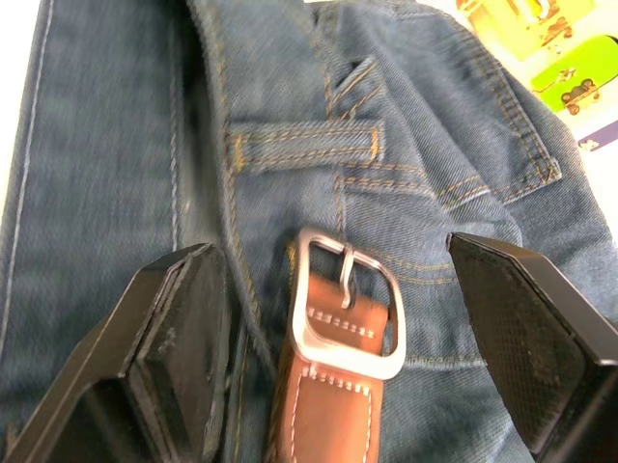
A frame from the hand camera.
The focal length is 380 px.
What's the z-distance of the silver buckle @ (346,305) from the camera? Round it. 4 inches
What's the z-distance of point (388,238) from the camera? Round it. 5 inches
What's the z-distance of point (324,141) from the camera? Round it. 5 inches
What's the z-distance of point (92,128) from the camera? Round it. 5 inches
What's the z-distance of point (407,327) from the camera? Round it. 5 inches
